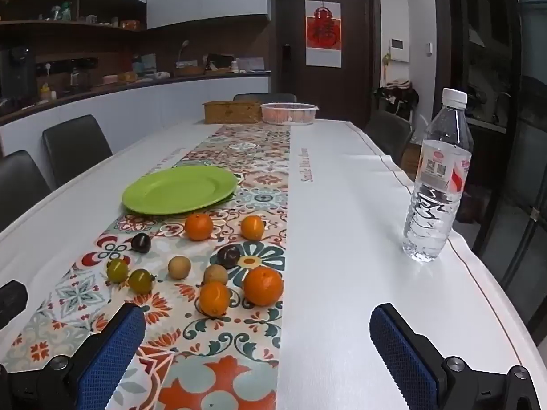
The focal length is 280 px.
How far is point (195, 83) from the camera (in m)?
1.97
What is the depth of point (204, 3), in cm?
160.8
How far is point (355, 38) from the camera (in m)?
2.01
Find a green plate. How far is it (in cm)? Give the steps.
Location: (180, 188)
Edge pixels: (121, 201), (237, 177)
Size in the image = sqrt((237 - 121)^2 + (201 - 177)^2) = 118 px
Actual size ≈ 22.1 cm
Depth = focal length * actual size / size in the image = 280 * 22.1 / 118 = 52.4 cm
